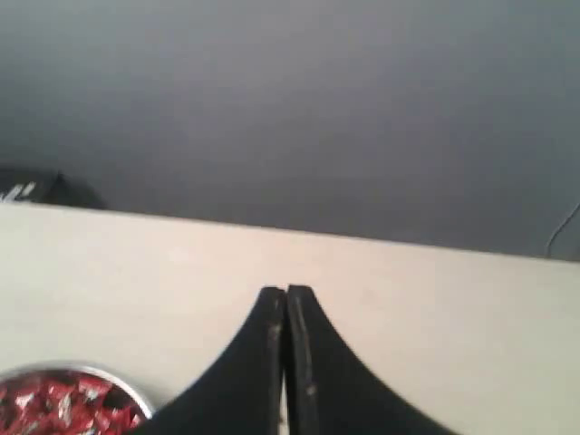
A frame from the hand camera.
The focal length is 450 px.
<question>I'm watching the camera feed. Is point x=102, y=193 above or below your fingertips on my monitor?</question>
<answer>above</answer>
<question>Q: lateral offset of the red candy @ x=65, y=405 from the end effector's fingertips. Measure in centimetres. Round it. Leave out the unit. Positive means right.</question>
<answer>-19</answer>
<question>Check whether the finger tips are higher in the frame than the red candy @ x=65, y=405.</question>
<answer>yes</answer>
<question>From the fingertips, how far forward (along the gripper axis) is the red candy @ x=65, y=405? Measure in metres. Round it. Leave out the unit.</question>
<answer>0.21</answer>
